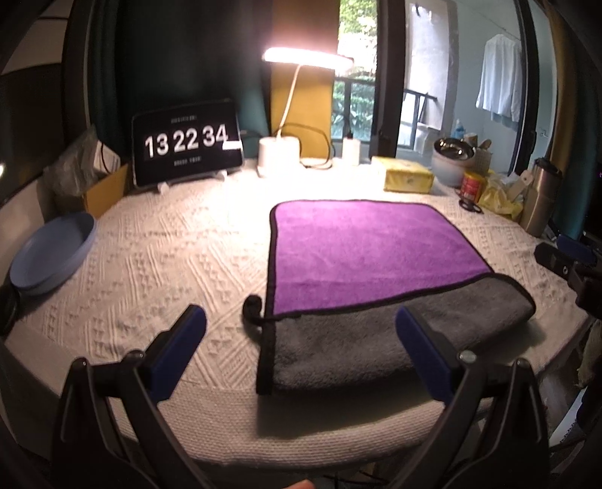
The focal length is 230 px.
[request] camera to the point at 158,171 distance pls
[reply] Around 406 millimetres
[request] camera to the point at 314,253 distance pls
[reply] Around 264 millimetres
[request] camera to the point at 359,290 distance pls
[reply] Around 216 millimetres
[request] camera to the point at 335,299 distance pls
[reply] Around 207 millimetres
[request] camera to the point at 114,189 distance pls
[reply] Around 351 millimetres
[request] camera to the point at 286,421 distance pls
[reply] Around 119 millimetres
